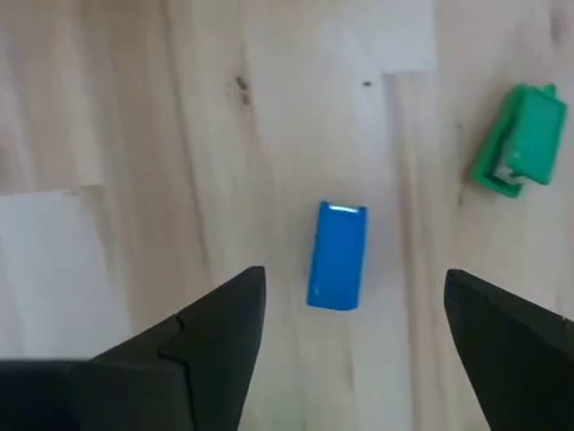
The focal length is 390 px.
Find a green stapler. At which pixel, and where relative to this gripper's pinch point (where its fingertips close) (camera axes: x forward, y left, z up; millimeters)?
(520,141), offset (11, -56, 43)

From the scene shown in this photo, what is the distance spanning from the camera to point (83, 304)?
0.520 feet

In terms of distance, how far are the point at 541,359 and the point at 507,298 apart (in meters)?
0.019

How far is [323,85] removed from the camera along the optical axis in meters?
0.142

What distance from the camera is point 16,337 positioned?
0.529 feet

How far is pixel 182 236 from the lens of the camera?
153 mm

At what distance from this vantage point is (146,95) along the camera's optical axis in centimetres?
14.7

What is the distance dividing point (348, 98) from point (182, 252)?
0.086 metres

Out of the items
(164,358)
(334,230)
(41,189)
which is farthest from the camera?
(41,189)

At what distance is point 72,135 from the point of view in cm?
15.1

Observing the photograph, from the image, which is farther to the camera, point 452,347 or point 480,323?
point 452,347

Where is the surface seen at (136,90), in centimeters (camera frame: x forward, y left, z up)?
(14.7, 5.5, 4.6)

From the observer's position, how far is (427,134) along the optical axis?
0.141 meters

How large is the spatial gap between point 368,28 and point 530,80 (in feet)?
0.205

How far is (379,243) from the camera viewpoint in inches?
5.79

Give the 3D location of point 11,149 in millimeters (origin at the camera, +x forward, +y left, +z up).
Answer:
(153, 102, 25)

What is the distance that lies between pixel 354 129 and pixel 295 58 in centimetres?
3.4

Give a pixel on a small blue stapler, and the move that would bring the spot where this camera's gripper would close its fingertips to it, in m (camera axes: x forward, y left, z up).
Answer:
(337, 254), offset (0.025, 0.002, 0.006)

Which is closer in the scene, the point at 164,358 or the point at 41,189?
the point at 164,358
